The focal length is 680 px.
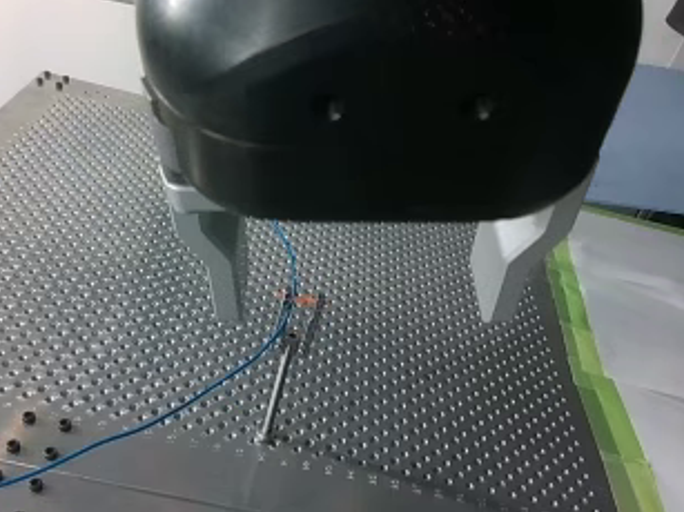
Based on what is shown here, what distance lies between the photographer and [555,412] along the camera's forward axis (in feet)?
2.371

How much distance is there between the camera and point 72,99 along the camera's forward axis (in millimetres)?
1029

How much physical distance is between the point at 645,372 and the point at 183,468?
0.559 metres

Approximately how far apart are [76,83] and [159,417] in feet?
2.275

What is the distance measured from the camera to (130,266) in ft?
2.450

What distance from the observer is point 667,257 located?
108.4cm

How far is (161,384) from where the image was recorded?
621 mm

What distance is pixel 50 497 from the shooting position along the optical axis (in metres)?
0.503

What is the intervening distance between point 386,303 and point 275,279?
13.5 cm

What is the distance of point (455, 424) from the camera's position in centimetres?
67.2

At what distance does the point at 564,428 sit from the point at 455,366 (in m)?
0.126

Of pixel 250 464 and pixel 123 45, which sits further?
pixel 123 45

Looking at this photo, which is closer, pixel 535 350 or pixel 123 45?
pixel 535 350

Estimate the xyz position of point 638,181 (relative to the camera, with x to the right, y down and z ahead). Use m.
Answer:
(0.523, -0.131, 1.230)

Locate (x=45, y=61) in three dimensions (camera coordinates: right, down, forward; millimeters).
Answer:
(-677, -446, 1539)

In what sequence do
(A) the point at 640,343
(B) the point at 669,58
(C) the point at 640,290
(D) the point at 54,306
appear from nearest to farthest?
(D) the point at 54,306, (A) the point at 640,343, (C) the point at 640,290, (B) the point at 669,58

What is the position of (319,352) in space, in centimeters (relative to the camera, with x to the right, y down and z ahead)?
(-2.3, 10.2, 70.8)

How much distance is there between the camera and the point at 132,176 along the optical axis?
0.895 m

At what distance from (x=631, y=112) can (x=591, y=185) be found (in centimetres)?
27.0

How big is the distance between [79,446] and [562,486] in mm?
437

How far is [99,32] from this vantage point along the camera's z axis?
59.10 inches

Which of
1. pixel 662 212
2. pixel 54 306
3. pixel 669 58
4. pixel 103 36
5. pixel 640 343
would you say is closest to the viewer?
pixel 54 306

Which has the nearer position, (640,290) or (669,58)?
(640,290)
